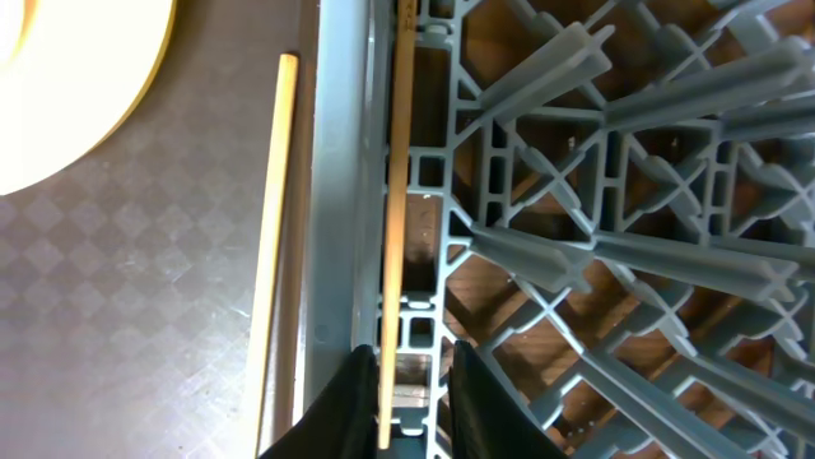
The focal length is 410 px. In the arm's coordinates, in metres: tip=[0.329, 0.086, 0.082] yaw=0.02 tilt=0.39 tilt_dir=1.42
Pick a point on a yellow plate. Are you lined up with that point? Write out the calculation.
Yellow plate: at (78, 72)
Going straight down, the gripper lands at: (391, 307)
Error right in the image ~ -0.125 m
Error up in the image ~ 0.094 m
Image right, in the arm's axes = (cos(yaw), sin(yaw)) = (cos(0.02), sin(0.02)) = (1.000, 0.020)
Image up, in the arm's axes = (-sin(yaw), cos(yaw)) = (-0.020, 1.000)
Move = error right * image right + error up * image up = -0.125 * (1.000, 0.020) + 0.094 * (-0.020, 1.000) = (-0.127, 0.091) m
New position = tip + move = (0.329, 0.086) + (-0.127, 0.091) = (0.202, 0.177) m
Length of the move = sqrt((-0.127)**2 + 0.091**2) = 0.156 m
Lined up (within 0.02 m)? 0.156 >= 0.02, so no
